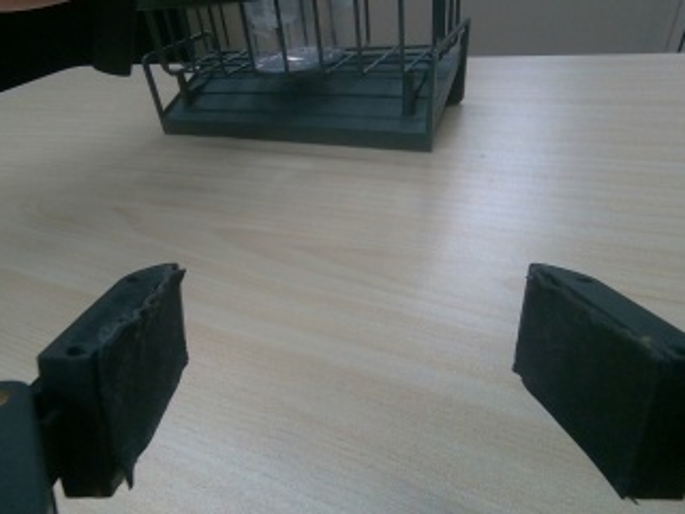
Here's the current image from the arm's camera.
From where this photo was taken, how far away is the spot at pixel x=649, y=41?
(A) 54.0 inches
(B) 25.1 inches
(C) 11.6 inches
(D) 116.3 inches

(A)

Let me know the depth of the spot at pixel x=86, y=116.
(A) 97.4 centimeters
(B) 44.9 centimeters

(B)

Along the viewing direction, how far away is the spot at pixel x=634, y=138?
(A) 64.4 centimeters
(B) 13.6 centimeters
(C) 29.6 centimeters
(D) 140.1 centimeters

(C)

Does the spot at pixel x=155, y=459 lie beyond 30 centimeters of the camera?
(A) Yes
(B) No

(B)

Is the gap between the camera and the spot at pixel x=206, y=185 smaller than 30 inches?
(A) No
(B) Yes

(B)

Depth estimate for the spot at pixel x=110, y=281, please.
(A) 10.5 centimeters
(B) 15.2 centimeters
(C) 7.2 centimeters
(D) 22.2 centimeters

(D)

